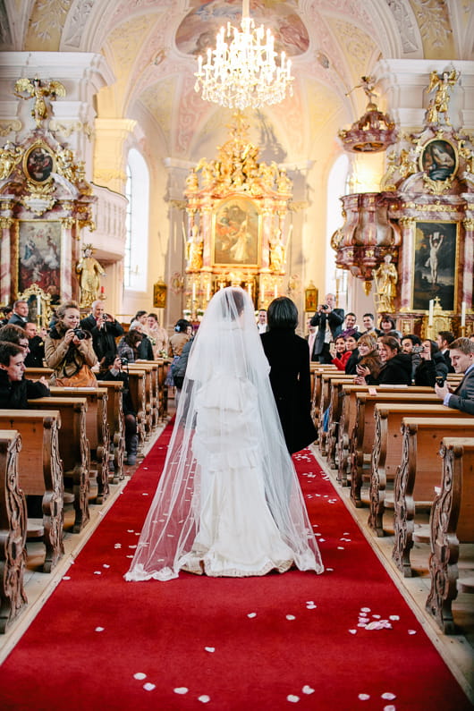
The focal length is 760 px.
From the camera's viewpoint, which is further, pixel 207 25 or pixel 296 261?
pixel 296 261

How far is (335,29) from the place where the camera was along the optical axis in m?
18.2

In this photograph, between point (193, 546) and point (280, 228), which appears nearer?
point (193, 546)

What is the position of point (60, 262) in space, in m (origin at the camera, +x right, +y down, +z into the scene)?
(-3.37, -1.77, 14.50)

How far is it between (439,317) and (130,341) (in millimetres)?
7446

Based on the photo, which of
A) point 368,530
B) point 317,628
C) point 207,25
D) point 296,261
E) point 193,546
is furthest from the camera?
point 296,261

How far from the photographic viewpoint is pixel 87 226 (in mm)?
16578

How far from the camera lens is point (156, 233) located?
23.1m

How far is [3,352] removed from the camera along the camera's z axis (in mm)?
4871

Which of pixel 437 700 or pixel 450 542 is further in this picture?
pixel 450 542

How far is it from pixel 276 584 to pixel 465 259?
11422mm

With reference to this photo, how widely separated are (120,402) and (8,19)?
10813 mm

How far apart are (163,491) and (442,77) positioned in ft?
40.2

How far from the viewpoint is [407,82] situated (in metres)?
15.1

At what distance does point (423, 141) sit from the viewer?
14.5 m

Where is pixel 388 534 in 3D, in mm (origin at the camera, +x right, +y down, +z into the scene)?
(1114, 1314, 5582)

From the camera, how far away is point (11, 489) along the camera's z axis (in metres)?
3.83

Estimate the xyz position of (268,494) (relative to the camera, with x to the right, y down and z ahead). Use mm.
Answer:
(201, 876, 4801)

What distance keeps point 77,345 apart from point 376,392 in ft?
8.87

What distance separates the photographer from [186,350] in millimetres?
9727

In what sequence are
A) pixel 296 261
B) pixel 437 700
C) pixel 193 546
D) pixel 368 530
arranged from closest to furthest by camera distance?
pixel 437 700 → pixel 193 546 → pixel 368 530 → pixel 296 261

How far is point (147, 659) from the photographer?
3.38 meters

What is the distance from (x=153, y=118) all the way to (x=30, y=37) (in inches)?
301
